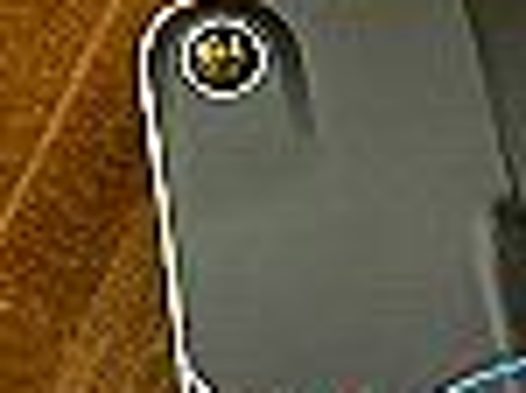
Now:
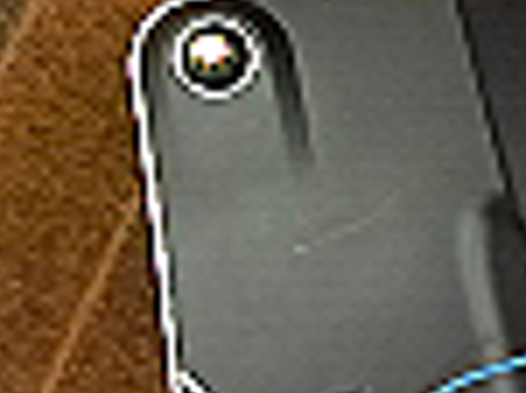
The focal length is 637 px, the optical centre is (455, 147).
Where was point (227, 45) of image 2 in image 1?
[236, 45]
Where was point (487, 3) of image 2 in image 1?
[494, 3]
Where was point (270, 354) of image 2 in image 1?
[277, 354]
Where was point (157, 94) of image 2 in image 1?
[164, 94]
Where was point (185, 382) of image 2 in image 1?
[193, 382]
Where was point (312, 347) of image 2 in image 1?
[319, 347]
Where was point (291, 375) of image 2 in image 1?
[298, 375]
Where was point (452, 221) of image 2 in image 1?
[459, 221]
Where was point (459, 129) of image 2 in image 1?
[466, 129]
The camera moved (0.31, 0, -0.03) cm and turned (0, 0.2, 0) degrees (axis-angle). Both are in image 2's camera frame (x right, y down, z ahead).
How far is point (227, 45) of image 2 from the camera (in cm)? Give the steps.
Same point in image 1: (236, 45)
Lens distortion: small
Corrected for the turn = (236, 45) rotated by (0, -0.2, 0) degrees = (234, 45)
Parallax in x = 234 − 227 = 7 px, too small to triangulate
Depth by eye ≈ 42.2 cm
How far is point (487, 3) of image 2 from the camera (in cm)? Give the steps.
Same point in image 1: (494, 3)
Lens distortion: small
Corrected for the turn = (494, 3) rotated by (0, -0.2, 0) degrees = (492, 3)
Parallax in x = 492 − 487 = 5 px, too small to triangulate
Depth by eye ≈ 50.4 cm
